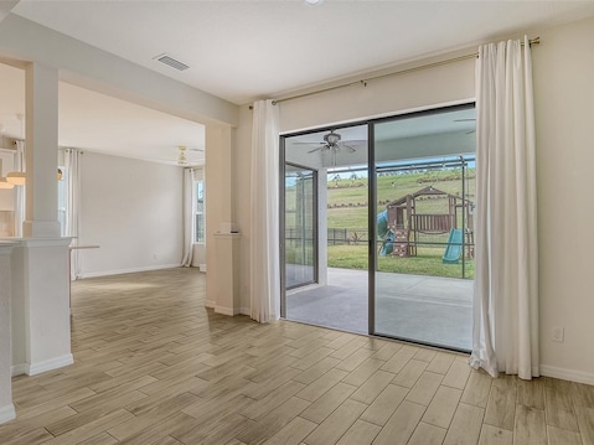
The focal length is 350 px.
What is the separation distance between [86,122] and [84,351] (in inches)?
149

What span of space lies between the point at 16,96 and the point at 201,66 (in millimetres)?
2663

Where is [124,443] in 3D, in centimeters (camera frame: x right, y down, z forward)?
(-94, 119, 183)

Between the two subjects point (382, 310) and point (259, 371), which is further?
point (382, 310)

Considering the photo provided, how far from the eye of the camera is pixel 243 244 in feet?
15.0

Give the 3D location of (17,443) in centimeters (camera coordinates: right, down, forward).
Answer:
(-151, 119, 180)

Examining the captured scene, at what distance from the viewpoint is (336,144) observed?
208 inches

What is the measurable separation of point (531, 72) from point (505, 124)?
1.49ft

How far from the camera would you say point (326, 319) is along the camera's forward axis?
4.39m

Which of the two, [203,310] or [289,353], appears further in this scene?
[203,310]

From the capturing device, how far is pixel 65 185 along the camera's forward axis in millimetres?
7066

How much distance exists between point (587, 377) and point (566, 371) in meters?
0.12

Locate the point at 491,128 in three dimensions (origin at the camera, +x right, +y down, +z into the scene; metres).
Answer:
(1.57, -0.77, 2.92)

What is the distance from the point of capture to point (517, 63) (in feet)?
9.32

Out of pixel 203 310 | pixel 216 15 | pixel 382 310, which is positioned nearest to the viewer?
pixel 216 15

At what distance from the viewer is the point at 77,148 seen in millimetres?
7061

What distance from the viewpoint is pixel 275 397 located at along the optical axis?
2.40 metres

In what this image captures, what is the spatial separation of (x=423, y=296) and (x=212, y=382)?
2.67 m

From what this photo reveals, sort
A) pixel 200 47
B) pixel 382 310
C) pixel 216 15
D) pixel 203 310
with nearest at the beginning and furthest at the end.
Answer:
1. pixel 216 15
2. pixel 200 47
3. pixel 382 310
4. pixel 203 310

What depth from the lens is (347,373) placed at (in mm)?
2799

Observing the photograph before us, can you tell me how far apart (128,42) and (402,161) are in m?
2.87

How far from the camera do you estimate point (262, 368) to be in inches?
113

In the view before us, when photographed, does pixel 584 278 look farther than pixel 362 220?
No
